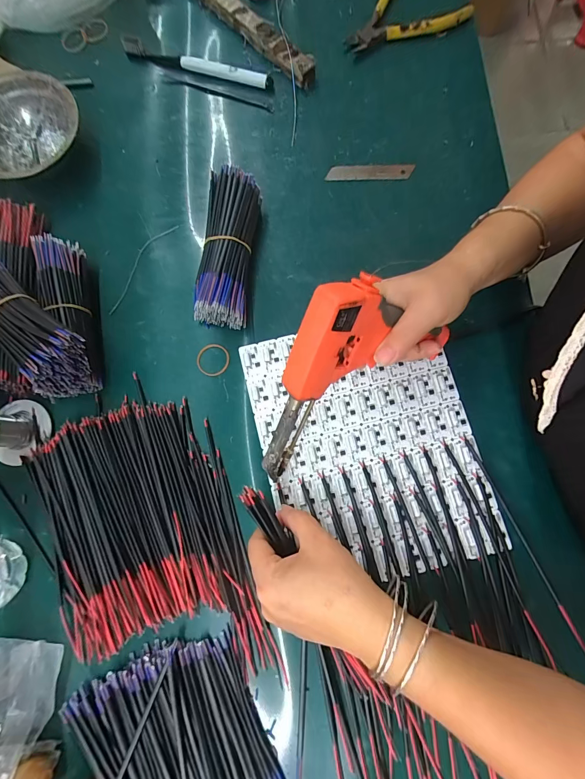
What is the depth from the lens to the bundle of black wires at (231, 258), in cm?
34.0
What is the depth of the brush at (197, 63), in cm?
39.7
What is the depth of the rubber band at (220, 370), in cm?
34.8
